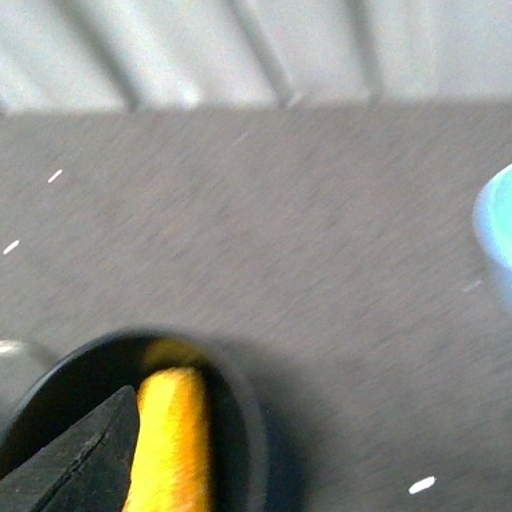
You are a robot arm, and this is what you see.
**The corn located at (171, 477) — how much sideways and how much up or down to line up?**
Translate 0.082 meters left and 0.176 meters down.

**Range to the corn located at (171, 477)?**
0.299 meters, roughly.

